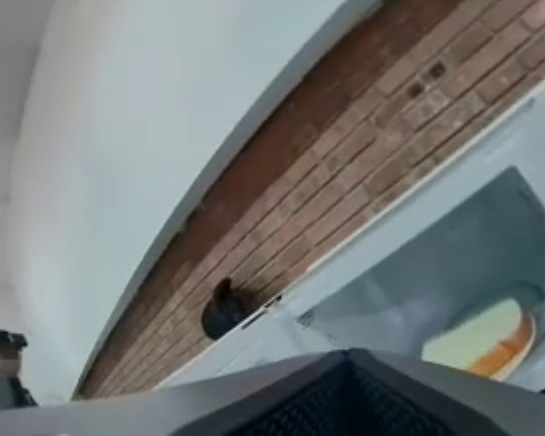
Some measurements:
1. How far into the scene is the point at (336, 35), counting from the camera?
66.2 centimeters
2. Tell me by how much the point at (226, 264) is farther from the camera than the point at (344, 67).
41.0 centimeters
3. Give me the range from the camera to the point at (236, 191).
102.9 centimeters
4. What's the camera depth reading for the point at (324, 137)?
79.9 centimeters
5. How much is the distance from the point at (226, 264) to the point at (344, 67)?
78.0 centimeters
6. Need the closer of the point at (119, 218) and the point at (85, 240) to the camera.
the point at (119, 218)
